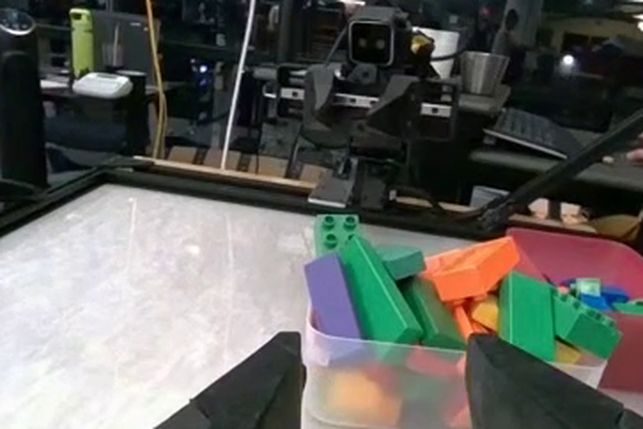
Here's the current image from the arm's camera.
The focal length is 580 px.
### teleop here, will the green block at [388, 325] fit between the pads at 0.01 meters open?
No.

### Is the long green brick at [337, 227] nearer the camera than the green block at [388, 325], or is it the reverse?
The green block is in front.

